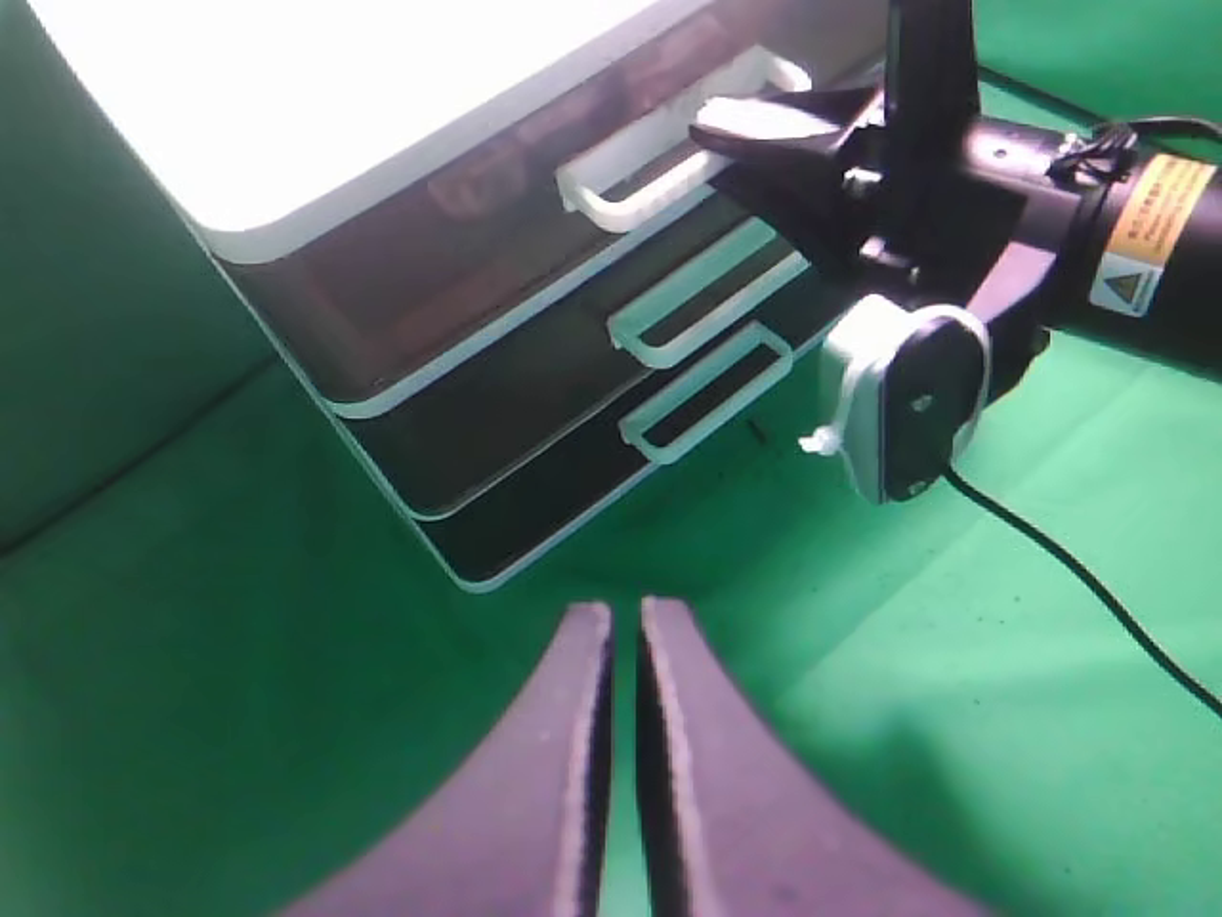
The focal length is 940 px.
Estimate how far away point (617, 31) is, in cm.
32.9
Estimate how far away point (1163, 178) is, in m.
0.270
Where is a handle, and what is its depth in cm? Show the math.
Location: (634, 428)
Edge pixels: (638, 448), (781, 341)
Apparent size = √((781 - 638)² + (448 - 341)²) = 179 px
Real size ≈ 10.3 cm
Distance = focal length · real size / apparent size = 940 · 10.3 / 179 = 54.1 cm
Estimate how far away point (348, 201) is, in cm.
30.3
